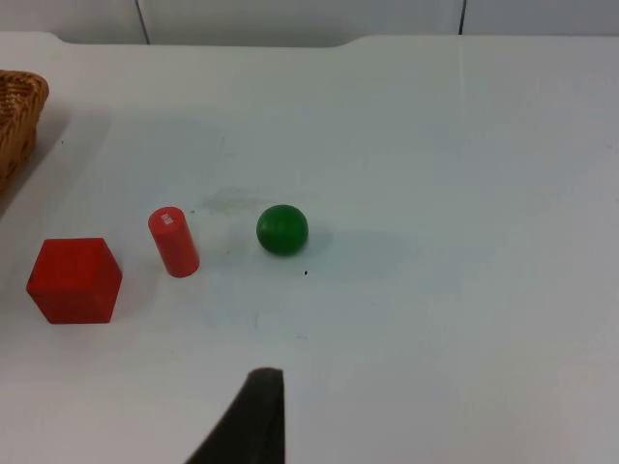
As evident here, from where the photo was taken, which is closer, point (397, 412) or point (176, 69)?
point (397, 412)

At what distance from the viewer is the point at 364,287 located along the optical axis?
0.490m

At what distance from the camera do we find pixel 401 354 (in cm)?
44.7

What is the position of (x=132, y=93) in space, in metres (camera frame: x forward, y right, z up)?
(0.688, -0.204, 0.180)

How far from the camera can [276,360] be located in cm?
44.9

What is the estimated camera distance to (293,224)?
496 mm

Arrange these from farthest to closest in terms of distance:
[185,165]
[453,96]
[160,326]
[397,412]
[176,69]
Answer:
[176,69]
[453,96]
[185,165]
[160,326]
[397,412]

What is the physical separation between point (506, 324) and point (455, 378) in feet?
0.215

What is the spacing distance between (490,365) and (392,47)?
44.3 centimetres

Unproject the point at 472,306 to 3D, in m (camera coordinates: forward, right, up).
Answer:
(0.472, 0.131, -0.047)

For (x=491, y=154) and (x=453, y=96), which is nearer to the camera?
(x=491, y=154)

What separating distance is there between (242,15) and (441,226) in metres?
0.403

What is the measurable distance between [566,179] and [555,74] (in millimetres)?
176

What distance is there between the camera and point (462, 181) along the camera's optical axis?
0.567 metres

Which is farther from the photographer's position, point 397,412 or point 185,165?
point 185,165

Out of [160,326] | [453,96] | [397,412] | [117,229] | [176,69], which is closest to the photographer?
[397,412]

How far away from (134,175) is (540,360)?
16.14 inches

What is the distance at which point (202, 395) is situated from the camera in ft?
1.419

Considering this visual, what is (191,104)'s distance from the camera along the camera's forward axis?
2.194 feet

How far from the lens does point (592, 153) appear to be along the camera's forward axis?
58.4cm

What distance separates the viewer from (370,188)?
56.8cm

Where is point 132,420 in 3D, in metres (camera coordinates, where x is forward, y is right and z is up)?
(0.423, -0.125, -0.123)

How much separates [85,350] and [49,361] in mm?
27
